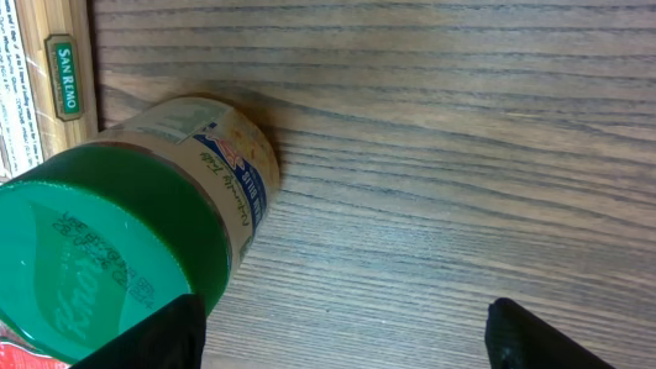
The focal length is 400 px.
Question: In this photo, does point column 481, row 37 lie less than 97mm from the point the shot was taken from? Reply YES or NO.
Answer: NO.

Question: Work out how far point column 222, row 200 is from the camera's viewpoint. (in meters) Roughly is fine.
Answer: 0.13m.

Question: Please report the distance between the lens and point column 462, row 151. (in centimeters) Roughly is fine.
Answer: 16cm.

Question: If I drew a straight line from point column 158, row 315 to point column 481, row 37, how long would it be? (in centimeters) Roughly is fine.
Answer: 14cm.

